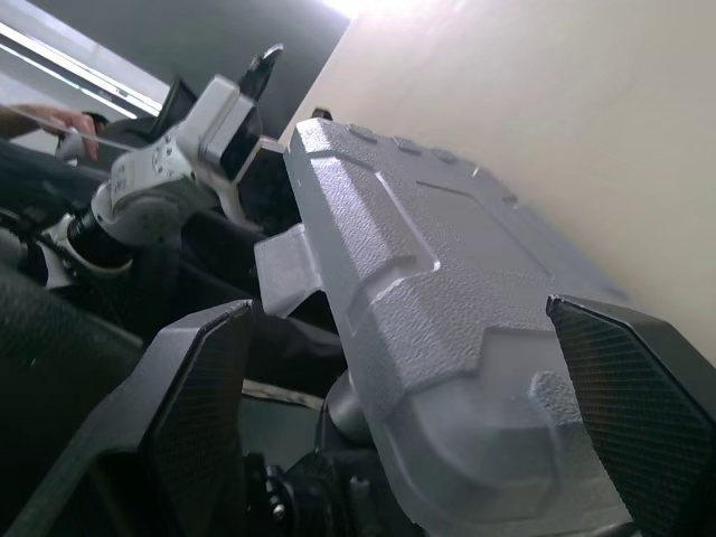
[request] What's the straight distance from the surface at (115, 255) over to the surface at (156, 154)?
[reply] 0.105m
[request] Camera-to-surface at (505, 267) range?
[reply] 0.156m
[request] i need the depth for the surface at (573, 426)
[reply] 0.100m
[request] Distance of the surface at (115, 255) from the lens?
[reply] 0.379m
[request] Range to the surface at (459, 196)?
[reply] 0.216m
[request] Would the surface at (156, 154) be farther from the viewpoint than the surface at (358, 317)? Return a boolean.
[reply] true
